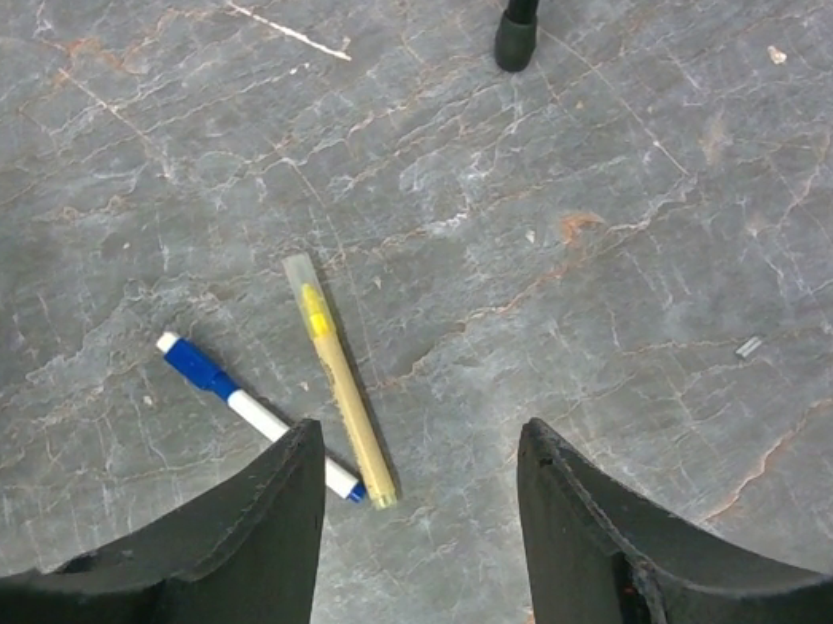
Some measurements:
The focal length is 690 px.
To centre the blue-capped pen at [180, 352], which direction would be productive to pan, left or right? left
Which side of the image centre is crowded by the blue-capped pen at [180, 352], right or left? left
